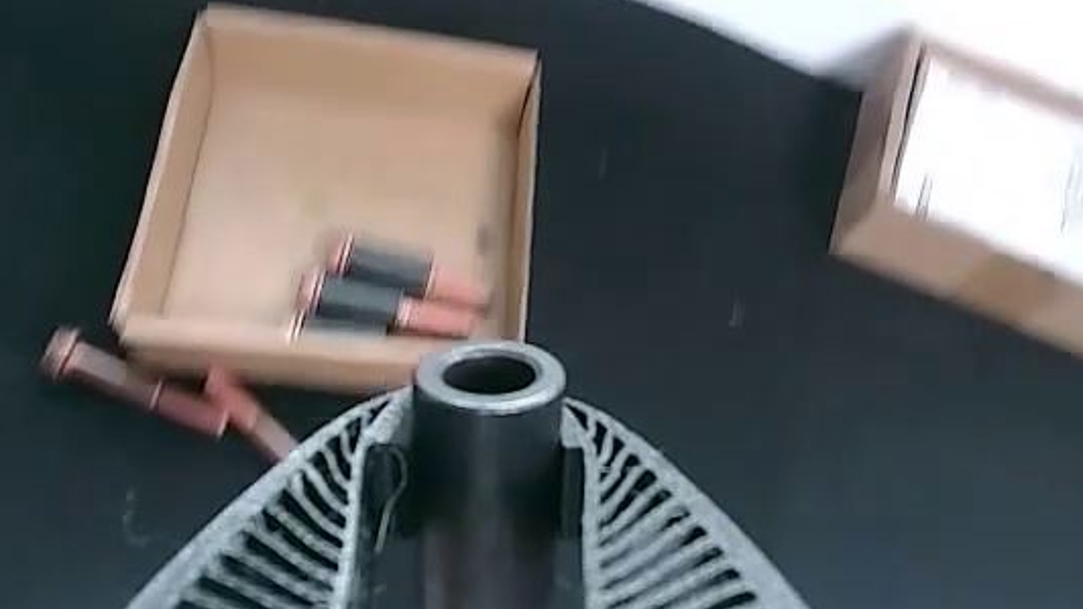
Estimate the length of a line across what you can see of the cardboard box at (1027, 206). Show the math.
Physical size ≈ 12.9 cm
Edges: (987, 315), (1070, 94)
Size in pixels = sqrt((1070 - 987)^2 + (315 - 94)^2) = 236 px
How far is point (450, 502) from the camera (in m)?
0.120
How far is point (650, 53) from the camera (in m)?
0.511
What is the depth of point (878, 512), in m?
0.408
